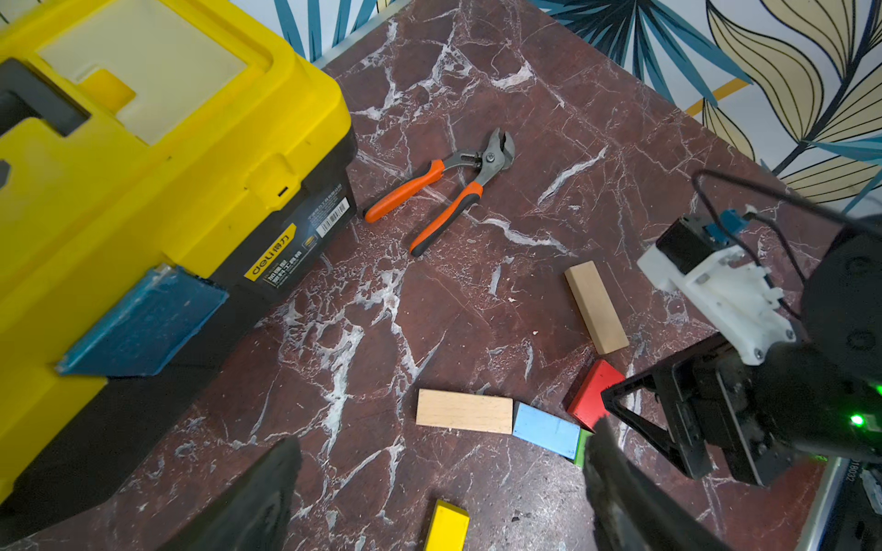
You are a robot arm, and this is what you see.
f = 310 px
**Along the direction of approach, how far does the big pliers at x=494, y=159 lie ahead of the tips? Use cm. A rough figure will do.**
roughly 33 cm

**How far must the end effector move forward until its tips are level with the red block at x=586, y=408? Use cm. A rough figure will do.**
roughly 15 cm

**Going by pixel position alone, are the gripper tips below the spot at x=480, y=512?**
no

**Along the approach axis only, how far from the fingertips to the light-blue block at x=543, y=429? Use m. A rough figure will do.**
roughly 0.13 m

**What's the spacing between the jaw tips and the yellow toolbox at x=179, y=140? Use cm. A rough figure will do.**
roughly 19 cm

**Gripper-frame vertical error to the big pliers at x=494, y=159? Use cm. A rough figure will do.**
4 cm up

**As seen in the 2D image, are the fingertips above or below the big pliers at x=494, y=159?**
below

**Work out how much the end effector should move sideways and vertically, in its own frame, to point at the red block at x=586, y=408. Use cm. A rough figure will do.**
14 cm right, 15 cm down

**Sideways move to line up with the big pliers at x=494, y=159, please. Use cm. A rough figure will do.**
7 cm right

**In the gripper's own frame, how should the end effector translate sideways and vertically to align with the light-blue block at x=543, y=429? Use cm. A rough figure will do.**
10 cm right, 16 cm down

